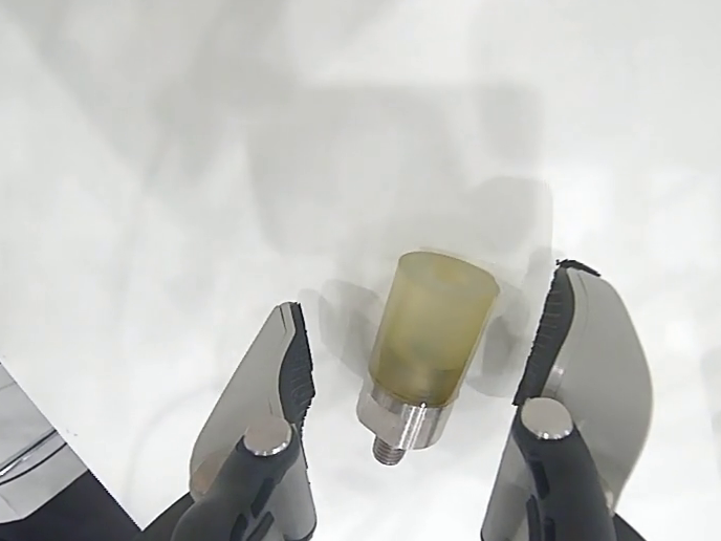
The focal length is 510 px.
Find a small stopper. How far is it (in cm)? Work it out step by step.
Pixel: (423, 351)
Endpoints: (372, 345), (466, 374)
Apparent size = sqrt((466 - 372)^2 + (374 - 345)^2) = 98 px
Actual size: about 2.5 cm
Depth = focal length * actual size / apparent size = 510 * 2.5 / 98 = 13.0 cm
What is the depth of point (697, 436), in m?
0.152
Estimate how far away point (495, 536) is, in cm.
9.2
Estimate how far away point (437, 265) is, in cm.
12.8
